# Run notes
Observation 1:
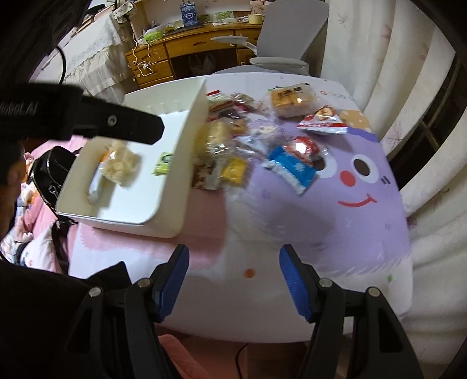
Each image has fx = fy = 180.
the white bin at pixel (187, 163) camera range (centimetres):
25.6
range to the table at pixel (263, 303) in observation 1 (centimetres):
20.1
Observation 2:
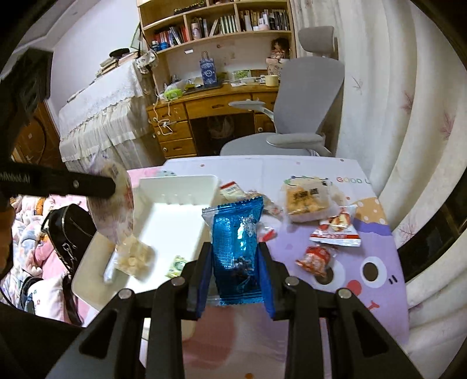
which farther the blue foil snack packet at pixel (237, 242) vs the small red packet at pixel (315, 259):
small red packet
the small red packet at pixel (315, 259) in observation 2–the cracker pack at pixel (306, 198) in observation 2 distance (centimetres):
12.2
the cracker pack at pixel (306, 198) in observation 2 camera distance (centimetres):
32.9
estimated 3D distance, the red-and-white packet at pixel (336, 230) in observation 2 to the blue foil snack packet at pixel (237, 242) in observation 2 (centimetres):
24.0
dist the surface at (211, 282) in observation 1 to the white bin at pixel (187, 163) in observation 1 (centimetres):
17.3
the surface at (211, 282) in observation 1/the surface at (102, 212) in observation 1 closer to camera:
surface at (211, 282) in observation 1
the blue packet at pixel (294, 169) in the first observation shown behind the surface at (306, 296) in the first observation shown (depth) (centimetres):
18.8
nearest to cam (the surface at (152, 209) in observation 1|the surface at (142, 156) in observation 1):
surface at (152, 209) in observation 1
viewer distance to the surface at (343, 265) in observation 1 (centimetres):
20.7
